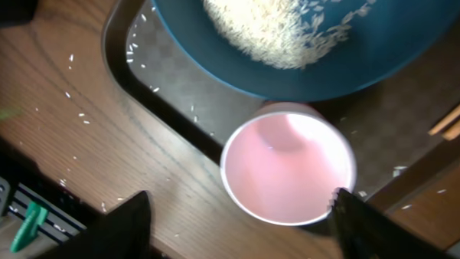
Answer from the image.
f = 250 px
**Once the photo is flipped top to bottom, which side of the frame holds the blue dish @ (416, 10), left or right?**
right

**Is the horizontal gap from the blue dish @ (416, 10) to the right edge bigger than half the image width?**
no

